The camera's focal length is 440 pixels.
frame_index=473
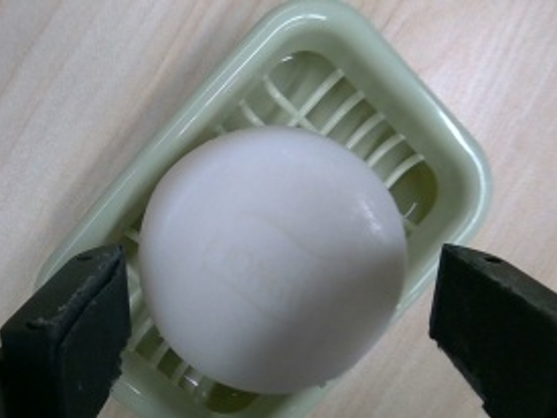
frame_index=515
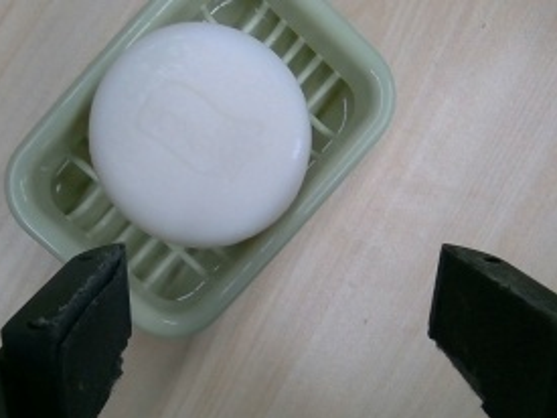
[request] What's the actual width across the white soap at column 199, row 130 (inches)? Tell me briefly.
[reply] Just about 2.5 inches.
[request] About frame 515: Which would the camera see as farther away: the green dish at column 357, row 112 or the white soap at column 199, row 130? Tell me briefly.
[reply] I think the green dish.
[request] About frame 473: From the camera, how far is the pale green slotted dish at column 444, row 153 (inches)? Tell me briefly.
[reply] It's about 5.1 inches away.
